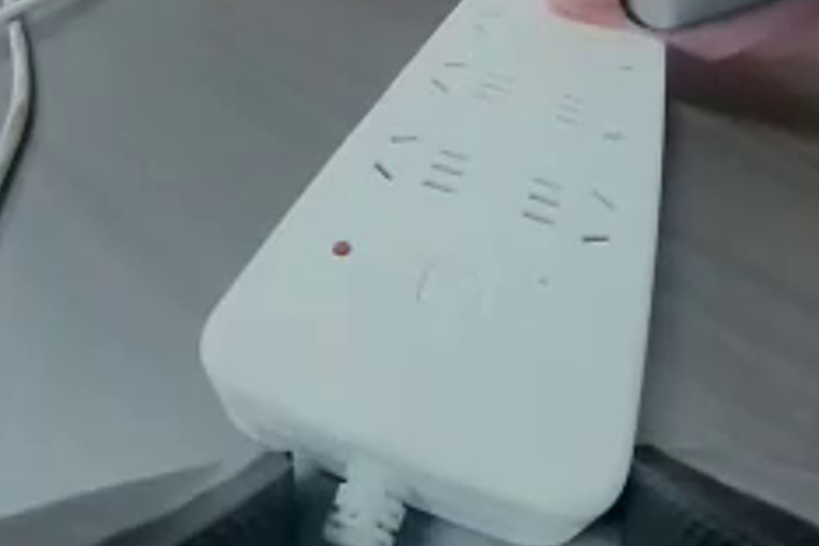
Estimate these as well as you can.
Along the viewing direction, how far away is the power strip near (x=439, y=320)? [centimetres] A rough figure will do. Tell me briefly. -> The power strip near (x=439, y=320) has a depth from the camera of 10 cm.
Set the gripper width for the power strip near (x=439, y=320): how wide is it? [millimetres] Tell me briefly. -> To fit around the power strip near (x=439, y=320), the fingers should spread 85 mm.
